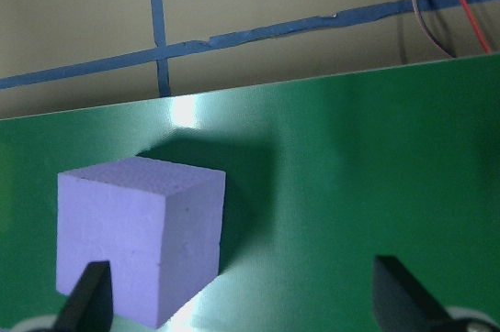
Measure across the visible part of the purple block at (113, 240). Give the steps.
Real size ~ 8.5 cm
Endpoints: (56, 236), (220, 248)
Size in the image = sqrt((220 - 56)**2 + (248 - 236)**2) = 164 px
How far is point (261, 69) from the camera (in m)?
0.29
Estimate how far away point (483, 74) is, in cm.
17.8
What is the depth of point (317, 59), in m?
0.28
